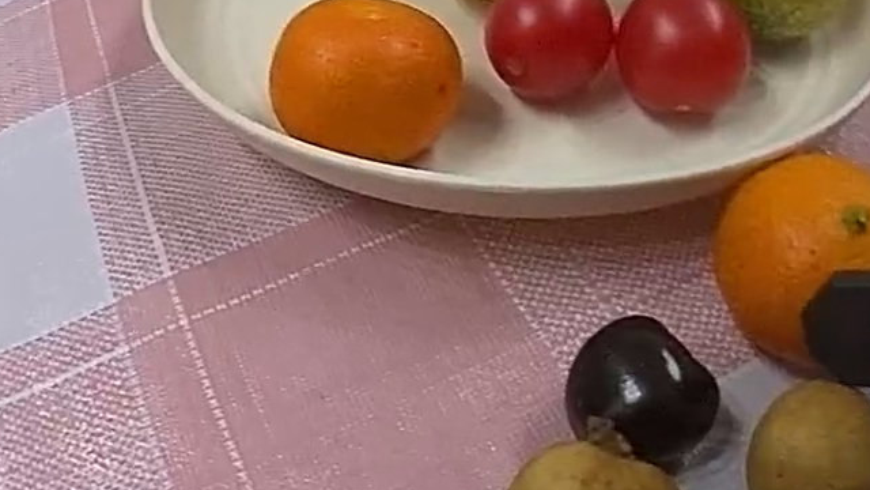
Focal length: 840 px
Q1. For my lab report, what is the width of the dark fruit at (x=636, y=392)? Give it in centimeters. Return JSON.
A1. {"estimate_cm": 2.4}

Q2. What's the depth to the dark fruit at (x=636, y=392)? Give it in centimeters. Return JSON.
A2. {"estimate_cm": 13.0}

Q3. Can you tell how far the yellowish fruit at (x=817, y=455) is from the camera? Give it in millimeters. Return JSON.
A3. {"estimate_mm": 120}

